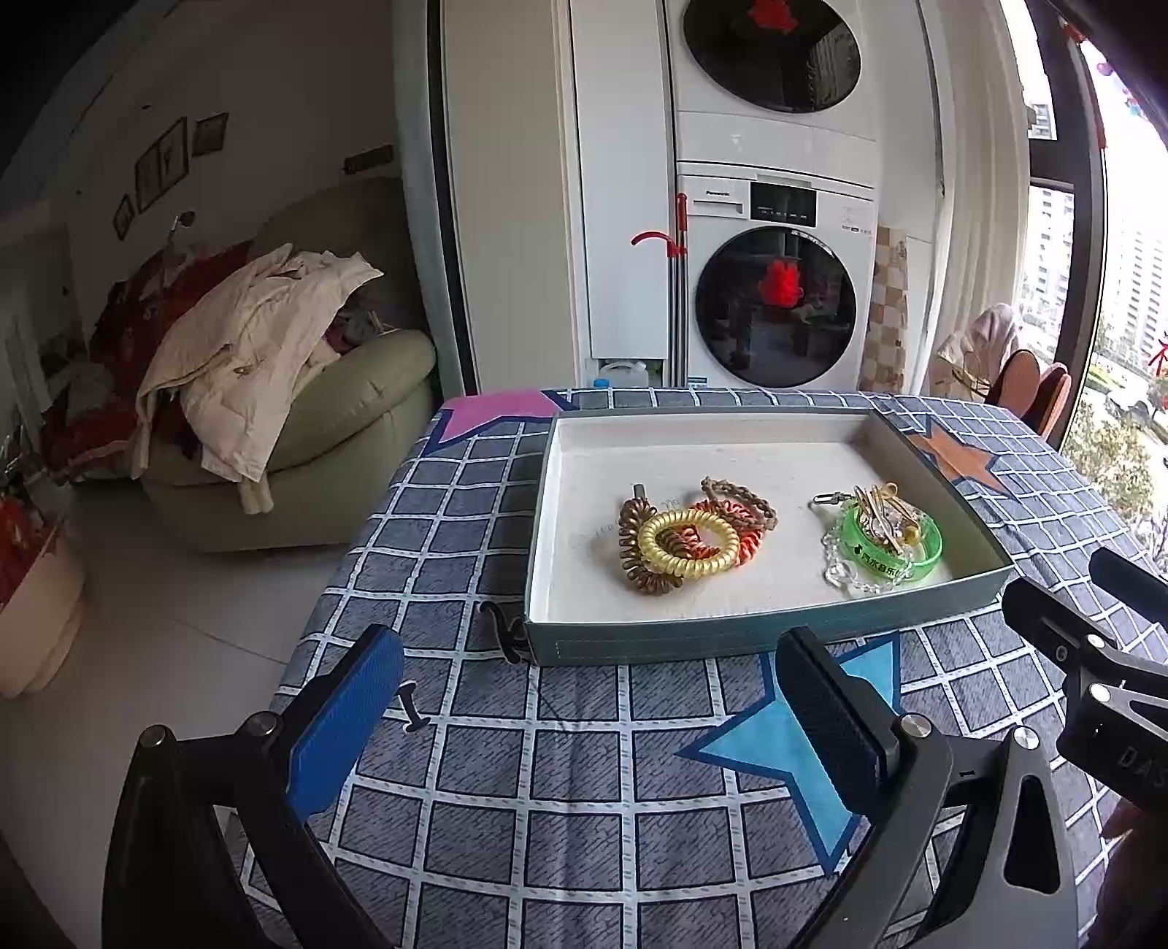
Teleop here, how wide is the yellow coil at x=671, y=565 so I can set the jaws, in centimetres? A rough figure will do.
6 centimetres
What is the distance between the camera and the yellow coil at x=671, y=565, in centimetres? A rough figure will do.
23 centimetres
